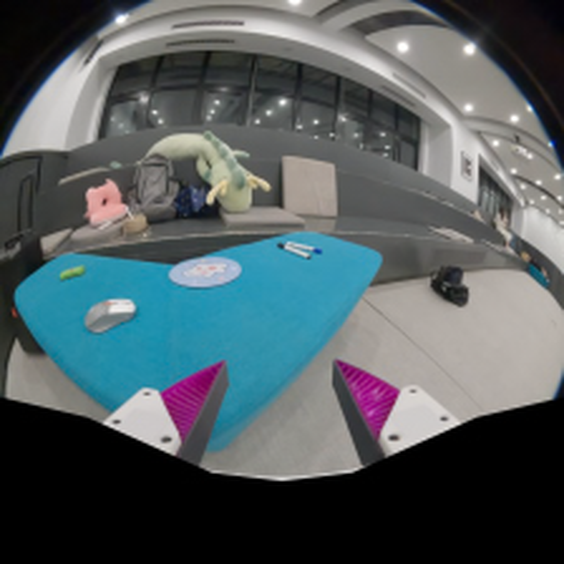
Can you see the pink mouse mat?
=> nope
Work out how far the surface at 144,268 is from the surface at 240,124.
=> approximately 278.3cm
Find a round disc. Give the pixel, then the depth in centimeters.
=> 207,270, 57.1cm
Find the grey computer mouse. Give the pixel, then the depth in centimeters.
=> 109,315, 31.6cm
